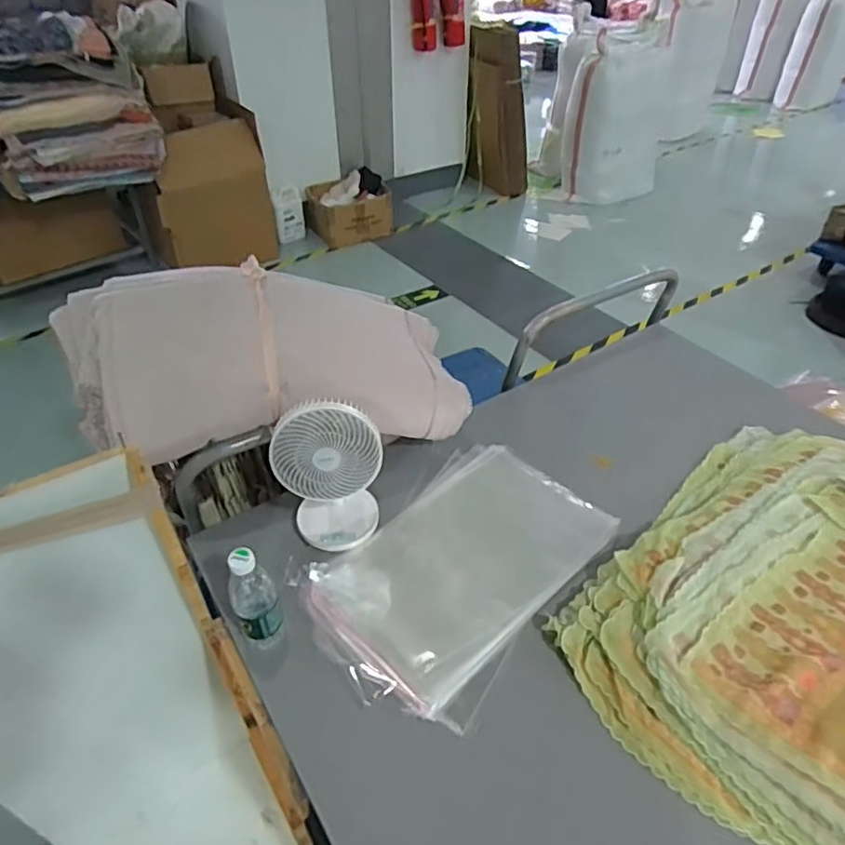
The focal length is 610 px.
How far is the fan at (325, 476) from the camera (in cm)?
93.4
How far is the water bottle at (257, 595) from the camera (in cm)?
82.3
